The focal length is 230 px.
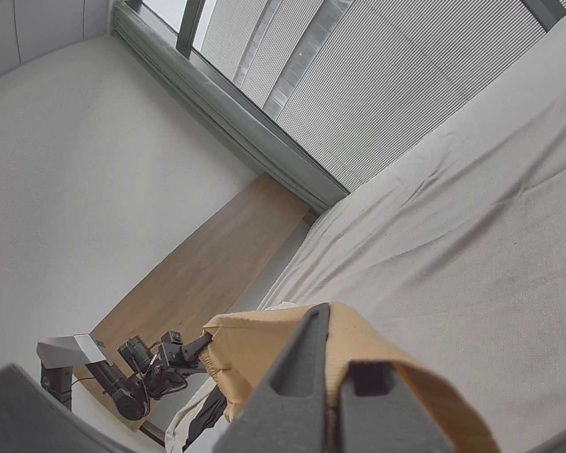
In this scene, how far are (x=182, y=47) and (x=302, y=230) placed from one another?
159.5cm

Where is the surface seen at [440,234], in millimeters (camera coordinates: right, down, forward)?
(269, 23, 343)

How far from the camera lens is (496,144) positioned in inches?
12.61

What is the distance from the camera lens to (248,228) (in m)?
1.315

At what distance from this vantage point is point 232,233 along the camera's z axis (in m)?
1.270

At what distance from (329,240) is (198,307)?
667mm

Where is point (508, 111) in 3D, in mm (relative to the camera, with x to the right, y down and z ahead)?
(519, -252, 329)

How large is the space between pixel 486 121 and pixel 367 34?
692 mm

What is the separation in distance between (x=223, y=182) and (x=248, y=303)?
0.737 m

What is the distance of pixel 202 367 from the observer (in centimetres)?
41.0

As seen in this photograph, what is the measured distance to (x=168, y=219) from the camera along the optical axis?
3.997ft

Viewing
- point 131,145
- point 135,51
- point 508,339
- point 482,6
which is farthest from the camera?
point 135,51

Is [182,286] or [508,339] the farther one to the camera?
[182,286]

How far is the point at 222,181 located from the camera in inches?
57.02

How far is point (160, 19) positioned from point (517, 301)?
8.137ft

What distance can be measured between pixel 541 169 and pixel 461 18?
0.846 meters

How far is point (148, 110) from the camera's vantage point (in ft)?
4.600

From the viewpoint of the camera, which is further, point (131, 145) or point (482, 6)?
point (131, 145)

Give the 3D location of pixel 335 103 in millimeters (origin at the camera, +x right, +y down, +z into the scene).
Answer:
(255, -632, 1059)

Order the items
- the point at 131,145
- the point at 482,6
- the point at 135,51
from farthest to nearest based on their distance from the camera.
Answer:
1. the point at 135,51
2. the point at 131,145
3. the point at 482,6

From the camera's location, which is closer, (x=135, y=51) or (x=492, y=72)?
(x=492, y=72)

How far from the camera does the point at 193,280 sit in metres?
1.103

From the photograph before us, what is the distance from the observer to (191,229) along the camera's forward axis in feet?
4.095
